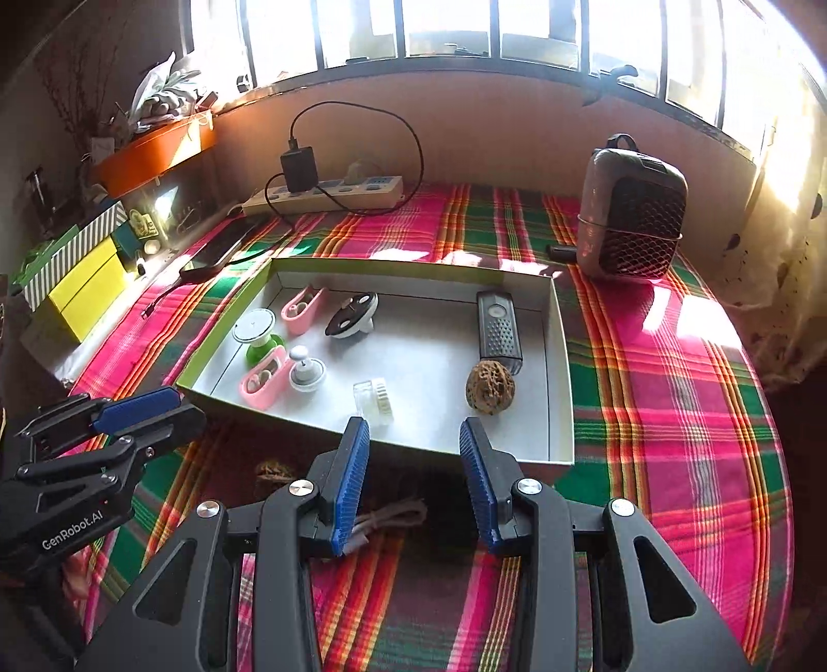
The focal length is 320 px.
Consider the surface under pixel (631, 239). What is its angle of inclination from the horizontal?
88 degrees.

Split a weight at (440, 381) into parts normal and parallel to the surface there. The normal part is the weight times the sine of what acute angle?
90 degrees.

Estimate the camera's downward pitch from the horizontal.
46 degrees.

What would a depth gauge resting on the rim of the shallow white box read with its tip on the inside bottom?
3.1 cm.

